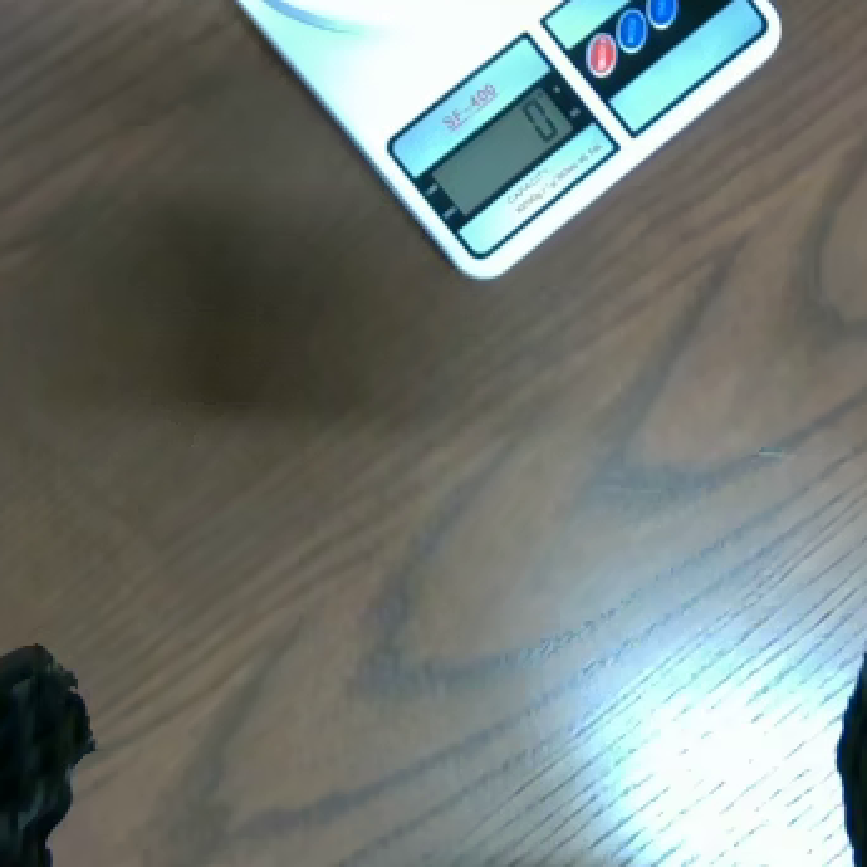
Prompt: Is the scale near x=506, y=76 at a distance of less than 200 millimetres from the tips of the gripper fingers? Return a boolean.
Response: false

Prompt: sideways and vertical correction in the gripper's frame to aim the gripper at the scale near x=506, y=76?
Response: right: 15 millimetres, up: 53 millimetres

